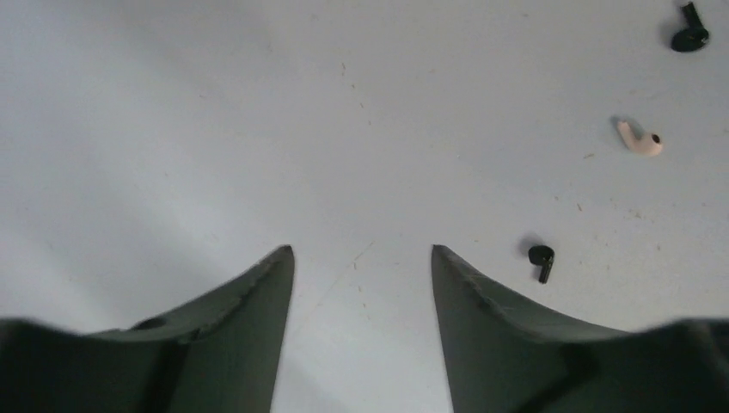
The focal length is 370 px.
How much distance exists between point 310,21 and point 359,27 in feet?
0.124

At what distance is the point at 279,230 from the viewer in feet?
1.022

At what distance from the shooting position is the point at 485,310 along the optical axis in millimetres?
85

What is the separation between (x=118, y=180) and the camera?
330 millimetres

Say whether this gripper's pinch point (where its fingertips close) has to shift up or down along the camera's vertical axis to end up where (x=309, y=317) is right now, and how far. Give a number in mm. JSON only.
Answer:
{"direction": "down", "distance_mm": 78}

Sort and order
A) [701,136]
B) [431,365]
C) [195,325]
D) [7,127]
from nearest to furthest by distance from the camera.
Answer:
[195,325] < [701,136] < [431,365] < [7,127]

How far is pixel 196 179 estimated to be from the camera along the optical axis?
12.44 inches

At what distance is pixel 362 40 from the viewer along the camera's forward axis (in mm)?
272

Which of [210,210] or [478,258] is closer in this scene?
[478,258]

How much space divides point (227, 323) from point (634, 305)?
0.306m

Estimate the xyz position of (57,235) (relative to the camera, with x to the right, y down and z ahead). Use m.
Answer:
(-0.299, 0.027, 0.352)

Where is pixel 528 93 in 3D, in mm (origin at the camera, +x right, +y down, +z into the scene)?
(114, -80, 260)

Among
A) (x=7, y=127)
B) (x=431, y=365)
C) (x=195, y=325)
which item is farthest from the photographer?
(x=7, y=127)

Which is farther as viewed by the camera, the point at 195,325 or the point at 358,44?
the point at 358,44

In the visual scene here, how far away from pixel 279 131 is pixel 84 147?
18.8 centimetres

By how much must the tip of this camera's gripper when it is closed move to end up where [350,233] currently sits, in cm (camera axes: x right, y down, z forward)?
(-1.2, 0.3, 15.2)

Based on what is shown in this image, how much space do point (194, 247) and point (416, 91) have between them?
0.762 ft

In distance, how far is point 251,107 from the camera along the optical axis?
29.6cm

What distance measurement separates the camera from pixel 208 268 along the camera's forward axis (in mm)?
330

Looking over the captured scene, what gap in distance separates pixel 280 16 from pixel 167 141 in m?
0.142

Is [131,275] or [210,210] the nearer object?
[210,210]

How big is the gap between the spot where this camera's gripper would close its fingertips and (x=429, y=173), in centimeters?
14.8

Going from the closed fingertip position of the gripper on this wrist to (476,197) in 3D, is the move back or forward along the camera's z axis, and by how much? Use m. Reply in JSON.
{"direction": "forward", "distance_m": 0.130}

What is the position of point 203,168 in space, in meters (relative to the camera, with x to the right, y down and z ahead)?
(-0.139, -0.033, 0.313)

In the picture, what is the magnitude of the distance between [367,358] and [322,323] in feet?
0.162

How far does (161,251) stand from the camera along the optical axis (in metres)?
0.335

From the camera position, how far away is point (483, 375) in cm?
8.2
